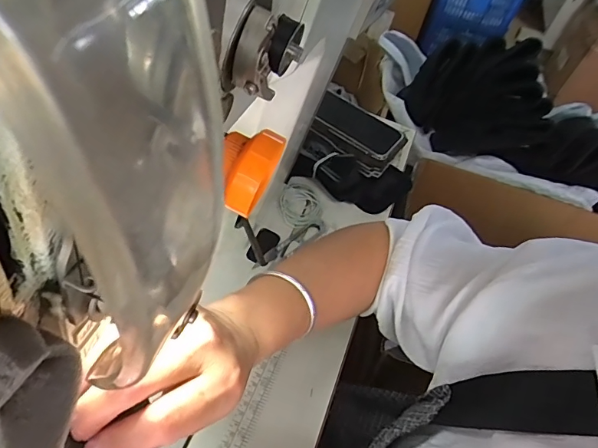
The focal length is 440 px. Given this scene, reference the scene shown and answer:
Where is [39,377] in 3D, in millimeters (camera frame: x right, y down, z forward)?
(-69, 41, 117)

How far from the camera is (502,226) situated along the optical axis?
100.5 centimetres

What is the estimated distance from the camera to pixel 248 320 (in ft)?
1.03

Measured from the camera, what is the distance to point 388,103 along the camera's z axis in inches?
42.62

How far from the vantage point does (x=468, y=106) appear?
100.1 centimetres

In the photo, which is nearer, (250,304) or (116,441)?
(116,441)

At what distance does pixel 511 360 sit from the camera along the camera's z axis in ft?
0.98

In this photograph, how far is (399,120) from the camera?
1.06 m

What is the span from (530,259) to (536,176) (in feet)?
2.35

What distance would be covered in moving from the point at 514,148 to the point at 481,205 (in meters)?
0.14

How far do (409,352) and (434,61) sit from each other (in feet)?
2.65

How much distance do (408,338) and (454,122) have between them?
0.75 m

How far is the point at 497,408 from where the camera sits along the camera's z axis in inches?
10.99

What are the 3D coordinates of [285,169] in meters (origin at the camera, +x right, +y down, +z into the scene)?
(-0.019, -0.077, 0.628)

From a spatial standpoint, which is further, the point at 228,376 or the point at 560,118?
the point at 560,118

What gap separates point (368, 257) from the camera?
0.40 metres

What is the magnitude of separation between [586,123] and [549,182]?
223mm

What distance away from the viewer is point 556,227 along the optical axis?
0.97m

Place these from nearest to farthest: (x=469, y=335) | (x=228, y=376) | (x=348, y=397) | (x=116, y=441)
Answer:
(x=116, y=441) → (x=228, y=376) → (x=469, y=335) → (x=348, y=397)

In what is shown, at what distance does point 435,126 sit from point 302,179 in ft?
1.79

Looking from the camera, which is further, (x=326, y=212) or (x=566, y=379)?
(x=326, y=212)

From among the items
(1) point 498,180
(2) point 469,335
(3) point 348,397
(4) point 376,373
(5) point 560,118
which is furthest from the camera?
(5) point 560,118

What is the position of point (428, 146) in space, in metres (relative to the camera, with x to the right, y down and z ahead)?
(0.298, -0.178, 1.014)
